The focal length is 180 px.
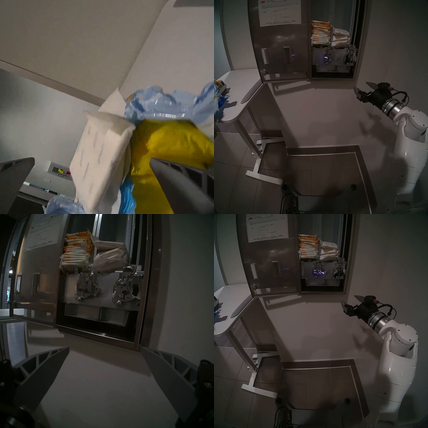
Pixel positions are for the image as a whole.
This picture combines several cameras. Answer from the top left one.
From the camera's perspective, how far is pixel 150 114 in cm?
18.2

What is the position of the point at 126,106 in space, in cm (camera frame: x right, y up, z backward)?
(2.2, 0.1, -19.6)

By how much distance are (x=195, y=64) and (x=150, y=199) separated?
238 mm

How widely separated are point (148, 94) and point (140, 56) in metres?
0.487

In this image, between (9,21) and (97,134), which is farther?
(9,21)

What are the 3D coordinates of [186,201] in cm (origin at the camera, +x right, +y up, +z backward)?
(3.8, -4.4, -7.9)

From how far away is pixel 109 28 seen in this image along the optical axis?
63.1 centimetres

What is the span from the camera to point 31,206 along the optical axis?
107.4cm

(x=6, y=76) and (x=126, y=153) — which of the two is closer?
(x=126, y=153)

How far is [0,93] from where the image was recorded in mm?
2423

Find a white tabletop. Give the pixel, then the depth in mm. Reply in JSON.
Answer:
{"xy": [186, 37], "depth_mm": 361}

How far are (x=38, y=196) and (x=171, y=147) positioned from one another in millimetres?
1286

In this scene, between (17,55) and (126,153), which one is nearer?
(126,153)

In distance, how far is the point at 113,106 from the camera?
224 millimetres

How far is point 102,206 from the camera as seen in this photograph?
0.153 metres

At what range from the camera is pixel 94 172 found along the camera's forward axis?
0.562 feet

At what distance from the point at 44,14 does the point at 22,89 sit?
2.059 metres

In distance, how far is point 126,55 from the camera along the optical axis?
26.56 inches
